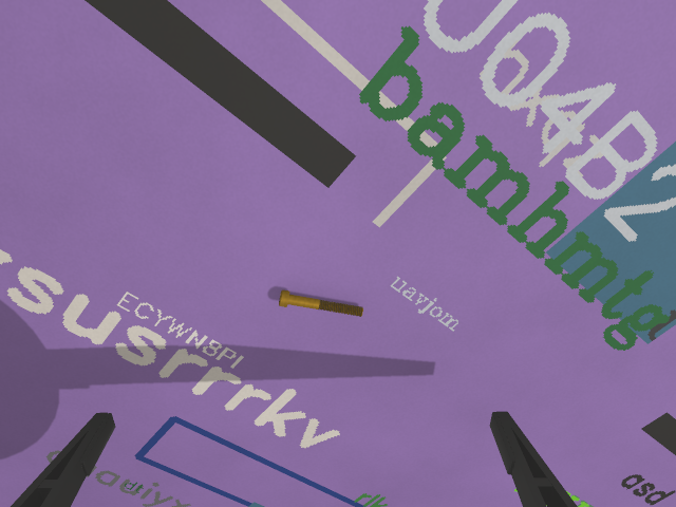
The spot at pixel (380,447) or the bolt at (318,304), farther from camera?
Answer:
The spot at pixel (380,447).
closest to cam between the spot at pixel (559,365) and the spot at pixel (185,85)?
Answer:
The spot at pixel (185,85).
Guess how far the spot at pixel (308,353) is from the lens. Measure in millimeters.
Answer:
142 millimeters.
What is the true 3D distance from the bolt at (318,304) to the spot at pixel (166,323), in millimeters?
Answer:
45 millimeters.
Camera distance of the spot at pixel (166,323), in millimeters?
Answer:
134 millimeters.
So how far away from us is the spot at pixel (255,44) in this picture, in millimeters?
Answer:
99 millimeters.
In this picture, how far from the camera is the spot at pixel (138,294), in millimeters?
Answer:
128 millimeters.
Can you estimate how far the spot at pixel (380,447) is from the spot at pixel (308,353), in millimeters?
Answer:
51 millimeters.
